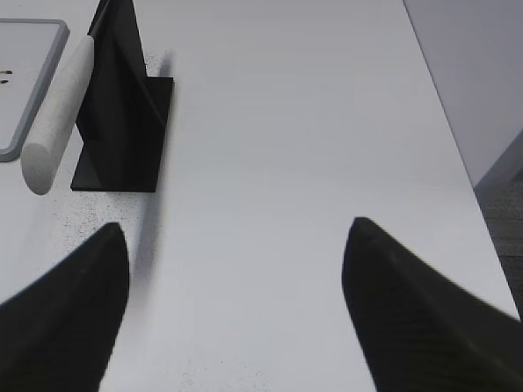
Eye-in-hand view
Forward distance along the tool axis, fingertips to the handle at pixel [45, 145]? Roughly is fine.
Roughly 0.14 m
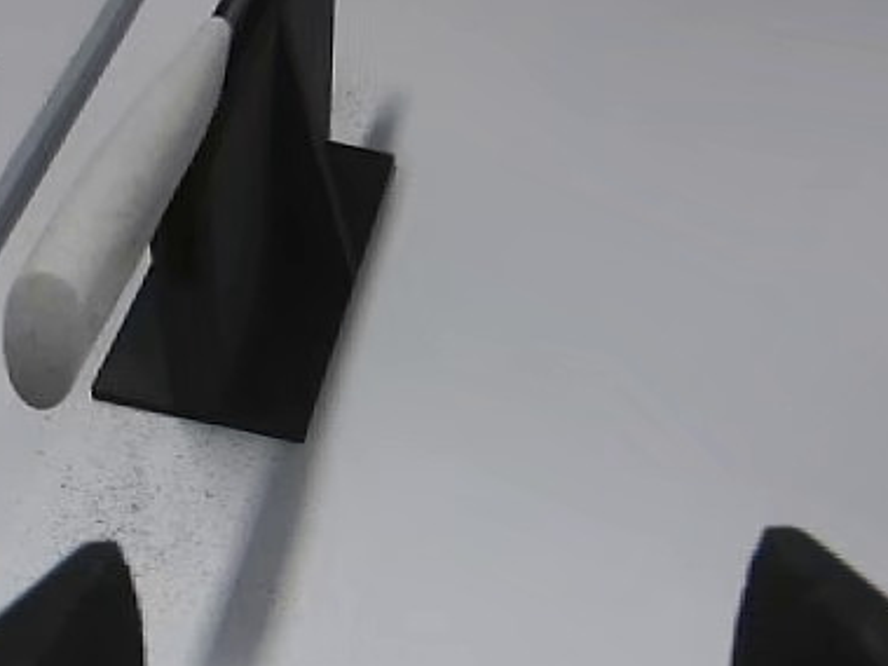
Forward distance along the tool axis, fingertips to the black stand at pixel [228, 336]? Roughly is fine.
Roughly 0.27 m
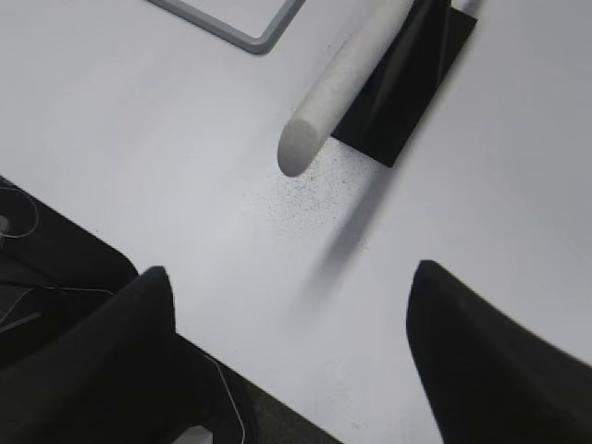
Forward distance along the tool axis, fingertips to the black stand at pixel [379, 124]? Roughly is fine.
Roughly 0.25 m
